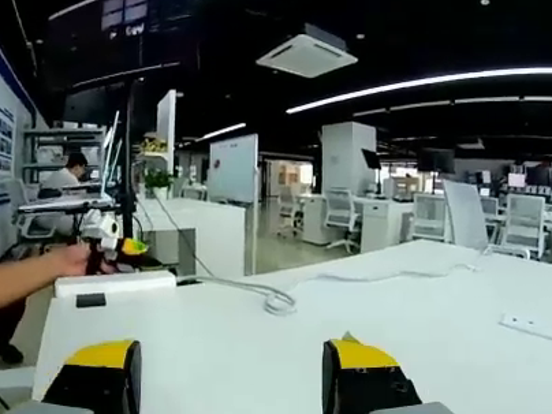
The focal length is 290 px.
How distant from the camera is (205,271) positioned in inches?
77.52

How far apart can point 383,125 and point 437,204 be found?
116.52 inches

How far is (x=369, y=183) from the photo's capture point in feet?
18.732

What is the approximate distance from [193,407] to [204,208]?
199.6cm

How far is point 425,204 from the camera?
3208 mm

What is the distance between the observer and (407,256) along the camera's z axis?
2.541 ft

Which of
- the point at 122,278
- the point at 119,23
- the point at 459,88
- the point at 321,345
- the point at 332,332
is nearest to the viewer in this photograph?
the point at 321,345

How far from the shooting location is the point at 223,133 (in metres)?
5.076

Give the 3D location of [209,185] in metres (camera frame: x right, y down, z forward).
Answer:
(-0.719, -0.241, 3.078)

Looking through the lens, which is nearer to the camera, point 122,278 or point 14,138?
point 122,278

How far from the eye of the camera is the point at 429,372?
0.246 metres

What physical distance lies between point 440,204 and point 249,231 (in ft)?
7.598

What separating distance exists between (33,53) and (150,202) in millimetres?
2950

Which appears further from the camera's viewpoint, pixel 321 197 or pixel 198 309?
pixel 321 197

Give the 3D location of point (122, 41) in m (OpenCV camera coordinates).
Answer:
(-0.440, -0.508, 0.671)

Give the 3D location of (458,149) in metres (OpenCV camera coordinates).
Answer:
(3.596, -1.106, 4.719)

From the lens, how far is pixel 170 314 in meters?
0.366

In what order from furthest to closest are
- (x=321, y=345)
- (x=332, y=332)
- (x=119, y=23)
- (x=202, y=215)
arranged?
1. (x=202, y=215)
2. (x=119, y=23)
3. (x=332, y=332)
4. (x=321, y=345)

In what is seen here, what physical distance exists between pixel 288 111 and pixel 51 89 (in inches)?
181.67

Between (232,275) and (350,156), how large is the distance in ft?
13.303

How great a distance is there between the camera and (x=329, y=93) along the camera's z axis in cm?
457.7

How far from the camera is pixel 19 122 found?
2.938 metres

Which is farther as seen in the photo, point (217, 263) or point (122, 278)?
point (217, 263)
